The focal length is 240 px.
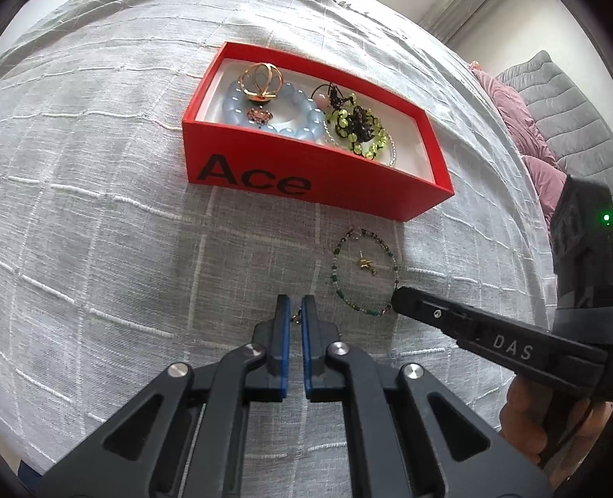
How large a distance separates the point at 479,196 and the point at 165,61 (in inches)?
17.18

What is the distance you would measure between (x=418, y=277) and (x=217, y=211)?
166 millimetres

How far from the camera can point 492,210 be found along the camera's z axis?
0.298 m

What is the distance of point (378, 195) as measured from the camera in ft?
0.518

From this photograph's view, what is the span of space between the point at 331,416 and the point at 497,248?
32.4 cm

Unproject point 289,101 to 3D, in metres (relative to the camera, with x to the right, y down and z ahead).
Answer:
(-0.010, -0.098, 0.138)

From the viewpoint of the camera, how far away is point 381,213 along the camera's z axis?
18.4 centimetres

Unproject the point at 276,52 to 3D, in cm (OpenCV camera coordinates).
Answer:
(-2.0, -14.1, 13.0)

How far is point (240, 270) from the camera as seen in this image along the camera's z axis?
0.139 meters

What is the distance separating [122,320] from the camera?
0.102m

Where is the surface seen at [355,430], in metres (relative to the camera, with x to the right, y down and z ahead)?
(0.013, 0.046, 0.048)

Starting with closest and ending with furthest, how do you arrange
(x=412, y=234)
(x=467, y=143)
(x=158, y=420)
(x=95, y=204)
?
1. (x=158, y=420)
2. (x=95, y=204)
3. (x=412, y=234)
4. (x=467, y=143)

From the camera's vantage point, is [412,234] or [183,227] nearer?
[183,227]

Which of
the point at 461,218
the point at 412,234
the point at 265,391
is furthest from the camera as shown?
the point at 461,218

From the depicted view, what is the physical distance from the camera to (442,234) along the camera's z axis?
222mm

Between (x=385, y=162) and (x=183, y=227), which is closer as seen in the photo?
(x=183, y=227)

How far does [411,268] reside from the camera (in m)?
0.189

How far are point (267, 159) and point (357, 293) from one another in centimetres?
10.5

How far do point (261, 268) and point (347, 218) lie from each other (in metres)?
0.074

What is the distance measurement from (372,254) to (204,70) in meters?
0.227

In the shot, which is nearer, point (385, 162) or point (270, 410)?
point (270, 410)

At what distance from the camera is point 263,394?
67 millimetres

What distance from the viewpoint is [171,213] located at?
5.10 inches
